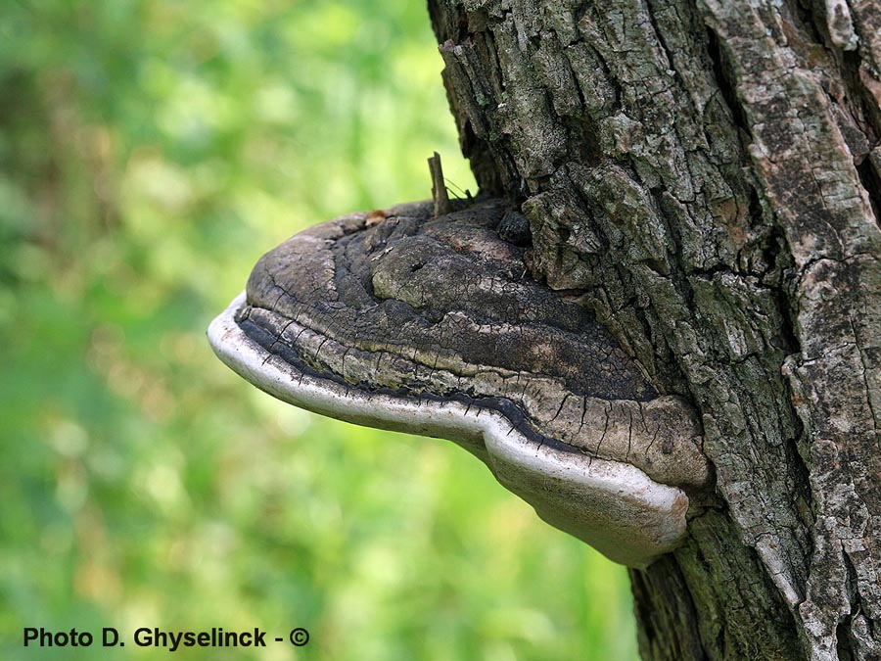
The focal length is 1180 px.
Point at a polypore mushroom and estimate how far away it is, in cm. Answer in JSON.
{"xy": [471, 368], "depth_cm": 35.3}
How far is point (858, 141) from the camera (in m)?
0.32
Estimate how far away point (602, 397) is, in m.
0.35
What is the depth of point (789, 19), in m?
0.32
